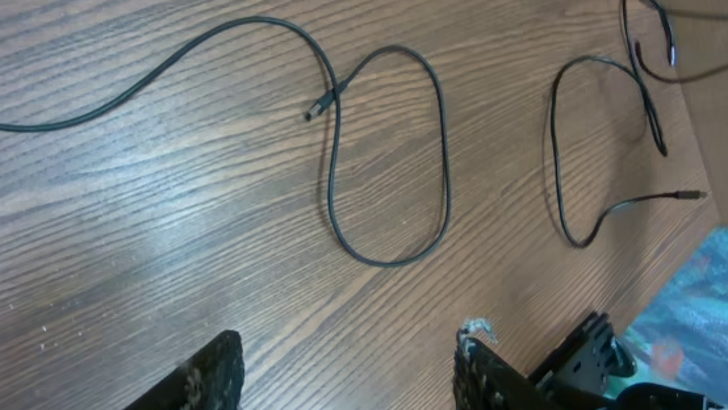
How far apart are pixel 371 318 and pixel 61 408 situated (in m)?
0.23

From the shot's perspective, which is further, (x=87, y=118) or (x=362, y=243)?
(x=362, y=243)

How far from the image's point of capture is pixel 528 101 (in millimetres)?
516

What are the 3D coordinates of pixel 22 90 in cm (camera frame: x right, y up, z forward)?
(-21.8, 7.3, 26.6)

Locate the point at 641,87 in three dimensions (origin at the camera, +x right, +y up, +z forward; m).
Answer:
(0.425, 0.180, 0.655)

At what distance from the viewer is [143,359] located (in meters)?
0.29

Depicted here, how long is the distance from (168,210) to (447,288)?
26.8cm

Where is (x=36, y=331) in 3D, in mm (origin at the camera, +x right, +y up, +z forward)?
(-204, -79, 259)

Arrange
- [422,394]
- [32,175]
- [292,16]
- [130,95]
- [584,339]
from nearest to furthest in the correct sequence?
[32,175], [130,95], [292,16], [422,394], [584,339]

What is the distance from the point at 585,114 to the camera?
57.3 cm

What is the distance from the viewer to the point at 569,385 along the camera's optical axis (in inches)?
18.10

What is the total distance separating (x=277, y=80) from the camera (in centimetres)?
35.5

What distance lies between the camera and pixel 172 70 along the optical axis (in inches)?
12.35

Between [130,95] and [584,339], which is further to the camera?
[584,339]

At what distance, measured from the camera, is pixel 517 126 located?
50.1 centimetres

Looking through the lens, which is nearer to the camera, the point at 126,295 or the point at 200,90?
the point at 126,295

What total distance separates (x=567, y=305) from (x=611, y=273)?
104 mm

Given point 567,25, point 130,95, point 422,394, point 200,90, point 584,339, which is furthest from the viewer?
point 567,25

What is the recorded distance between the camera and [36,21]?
0.27 metres

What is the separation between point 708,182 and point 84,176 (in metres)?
0.91

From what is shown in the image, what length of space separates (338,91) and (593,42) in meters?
0.43

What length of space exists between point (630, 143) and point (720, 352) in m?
0.58

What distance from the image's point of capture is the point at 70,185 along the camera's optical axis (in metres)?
0.28
